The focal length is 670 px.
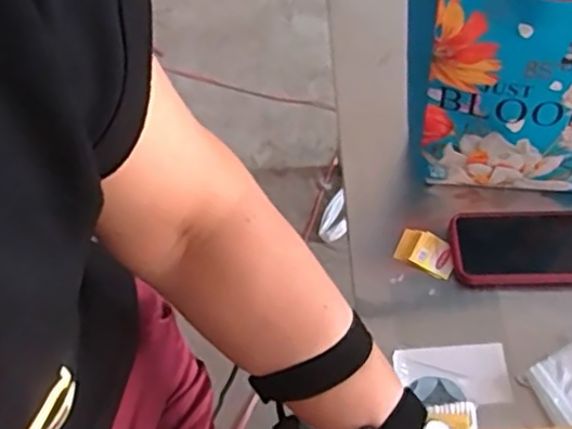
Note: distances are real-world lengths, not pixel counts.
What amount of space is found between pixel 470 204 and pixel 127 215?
0.500m

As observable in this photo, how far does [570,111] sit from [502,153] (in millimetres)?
84

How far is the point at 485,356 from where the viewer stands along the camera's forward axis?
625 millimetres

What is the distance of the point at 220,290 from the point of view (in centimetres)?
38.8

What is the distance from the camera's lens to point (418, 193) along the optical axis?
780 mm

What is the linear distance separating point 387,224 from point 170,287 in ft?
1.470

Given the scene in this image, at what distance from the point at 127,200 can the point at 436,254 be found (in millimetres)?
428

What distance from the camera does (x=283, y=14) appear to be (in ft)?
5.553

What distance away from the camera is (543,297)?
2.542ft

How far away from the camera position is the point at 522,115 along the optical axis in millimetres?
643

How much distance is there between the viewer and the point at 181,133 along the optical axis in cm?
33.7

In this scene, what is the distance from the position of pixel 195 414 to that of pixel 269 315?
0.149 metres

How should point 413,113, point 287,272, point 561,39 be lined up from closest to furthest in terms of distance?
point 287,272 → point 561,39 → point 413,113

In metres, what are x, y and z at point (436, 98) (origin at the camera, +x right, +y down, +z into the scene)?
(0.151, -0.117, 0.661)

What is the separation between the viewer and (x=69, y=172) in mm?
262

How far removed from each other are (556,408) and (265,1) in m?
1.380

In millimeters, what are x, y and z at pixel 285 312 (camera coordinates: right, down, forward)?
(1, 55, 382)

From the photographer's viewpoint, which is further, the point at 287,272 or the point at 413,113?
the point at 413,113

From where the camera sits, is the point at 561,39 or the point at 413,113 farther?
the point at 413,113

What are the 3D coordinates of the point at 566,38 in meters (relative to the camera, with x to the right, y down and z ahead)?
(0.247, -0.155, 0.569)

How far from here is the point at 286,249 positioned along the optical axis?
15.40 inches

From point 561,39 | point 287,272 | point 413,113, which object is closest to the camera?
point 287,272
